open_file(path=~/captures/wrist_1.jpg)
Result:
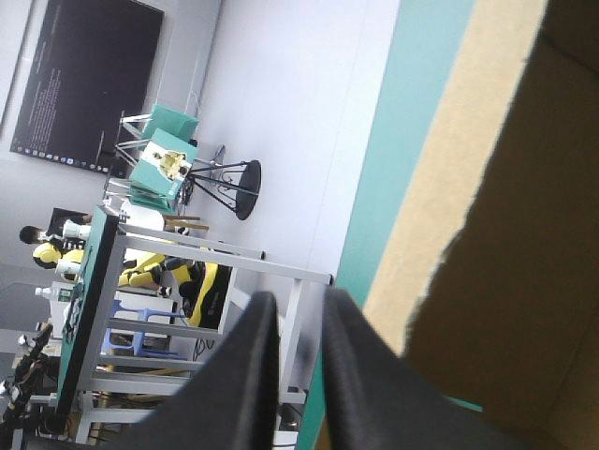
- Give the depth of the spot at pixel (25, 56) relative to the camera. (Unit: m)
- The camera is 4.20 m from the spot at pixel (25, 56).
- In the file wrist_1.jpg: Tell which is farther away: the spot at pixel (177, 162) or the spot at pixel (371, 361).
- The farther one is the spot at pixel (177, 162).
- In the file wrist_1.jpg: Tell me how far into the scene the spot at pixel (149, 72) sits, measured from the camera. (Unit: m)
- It's 4.61 m away.
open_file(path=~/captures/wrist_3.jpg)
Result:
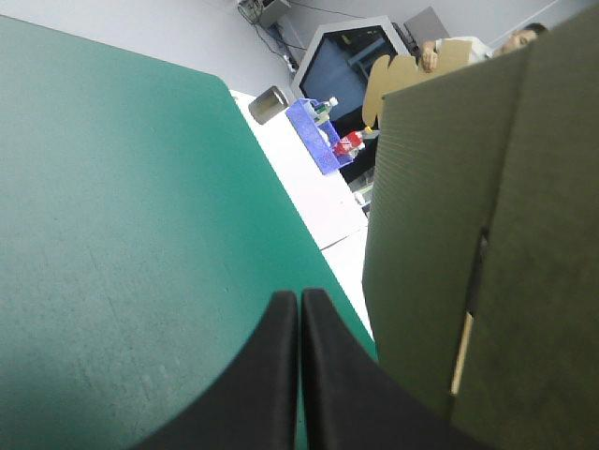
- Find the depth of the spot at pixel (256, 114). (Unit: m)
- Around 1.01 m.
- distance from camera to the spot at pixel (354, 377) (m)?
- About 0.08 m from the camera.
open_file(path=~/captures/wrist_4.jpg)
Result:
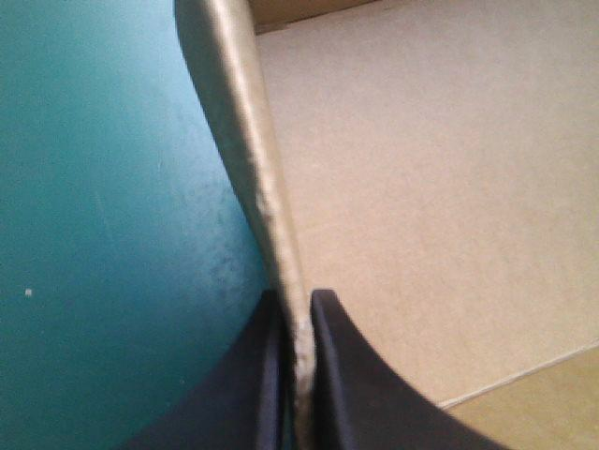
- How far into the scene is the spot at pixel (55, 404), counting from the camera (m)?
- It's 0.25 m away.
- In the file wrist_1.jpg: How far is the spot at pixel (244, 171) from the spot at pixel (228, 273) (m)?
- 0.79 m or so.
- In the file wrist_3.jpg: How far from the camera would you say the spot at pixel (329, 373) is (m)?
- Maybe 0.08 m.
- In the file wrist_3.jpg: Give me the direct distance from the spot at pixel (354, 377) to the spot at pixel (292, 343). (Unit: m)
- About 0.02 m, straight-line.
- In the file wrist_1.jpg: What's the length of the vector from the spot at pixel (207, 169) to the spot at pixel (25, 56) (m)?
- roughly 2.05 m
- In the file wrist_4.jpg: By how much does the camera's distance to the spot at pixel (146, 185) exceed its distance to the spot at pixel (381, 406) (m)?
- 0.22 m, approximately.
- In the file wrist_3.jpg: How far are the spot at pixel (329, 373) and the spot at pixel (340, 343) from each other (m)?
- That's roughly 0.01 m.
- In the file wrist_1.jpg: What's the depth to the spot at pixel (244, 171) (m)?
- Depth: 3.51 m.
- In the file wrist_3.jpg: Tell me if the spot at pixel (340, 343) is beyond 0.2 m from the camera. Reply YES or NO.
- NO
